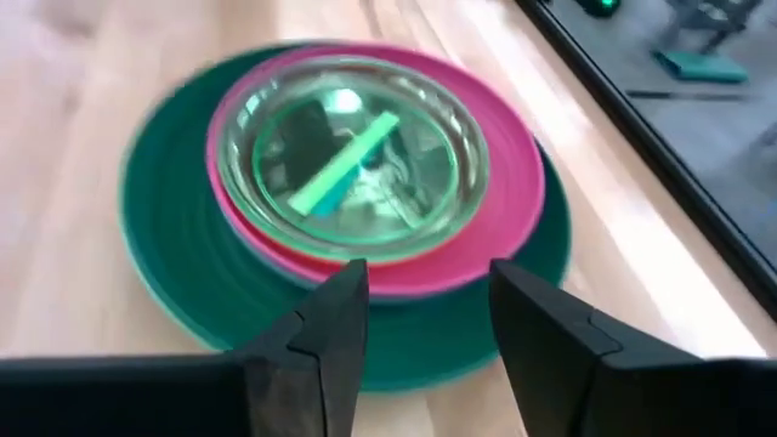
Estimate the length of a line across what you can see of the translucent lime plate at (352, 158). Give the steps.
Real size ≈ 15.2 cm
Opposite edges: (217, 160), (487, 160)
Size in pixels = 487 - 217 = 270 px
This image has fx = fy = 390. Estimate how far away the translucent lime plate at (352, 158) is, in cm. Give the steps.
Depth = focal length × real size / size in pixels = 390 × 15.2 / 270 = 22.0 cm
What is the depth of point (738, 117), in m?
2.596
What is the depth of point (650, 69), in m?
2.699
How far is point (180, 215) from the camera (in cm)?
20.2
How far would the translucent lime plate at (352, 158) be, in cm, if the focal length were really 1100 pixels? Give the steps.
Depth = focal length × real size / size in pixels = 1100 × 15.2 / 270 = 61.9 cm
